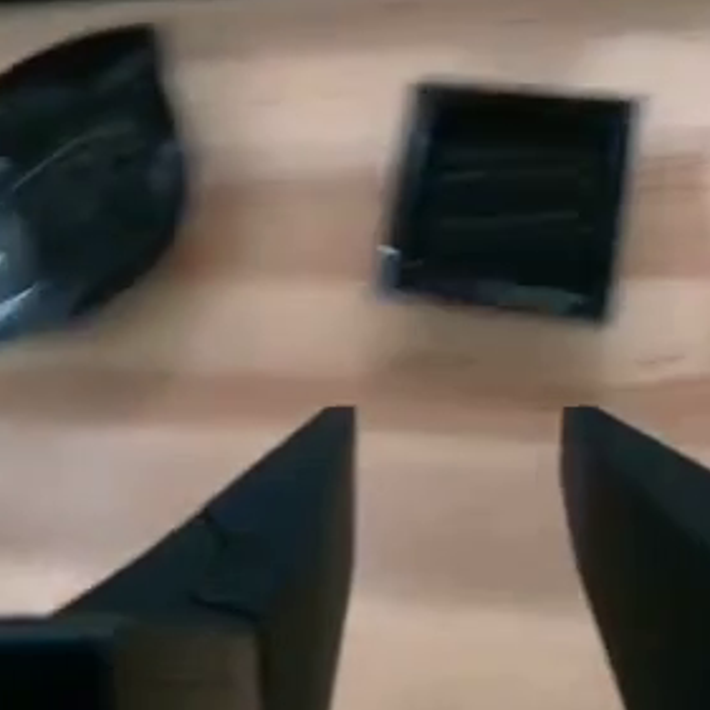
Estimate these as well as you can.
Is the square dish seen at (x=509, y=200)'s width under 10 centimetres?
yes
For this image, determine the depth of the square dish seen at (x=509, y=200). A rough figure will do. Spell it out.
twenty-two centimetres
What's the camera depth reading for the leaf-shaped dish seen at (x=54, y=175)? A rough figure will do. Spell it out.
twenty-four centimetres
